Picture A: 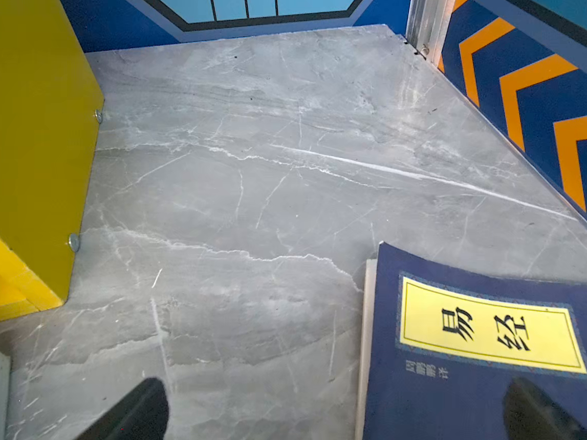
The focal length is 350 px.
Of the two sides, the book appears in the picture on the right.
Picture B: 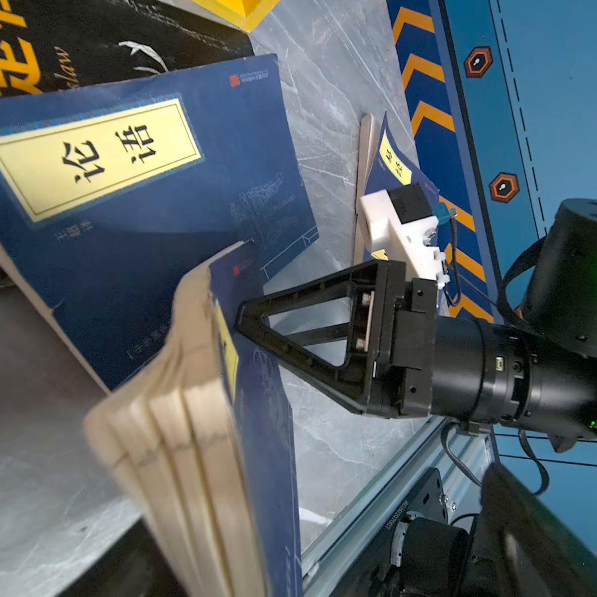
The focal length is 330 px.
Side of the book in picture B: left.
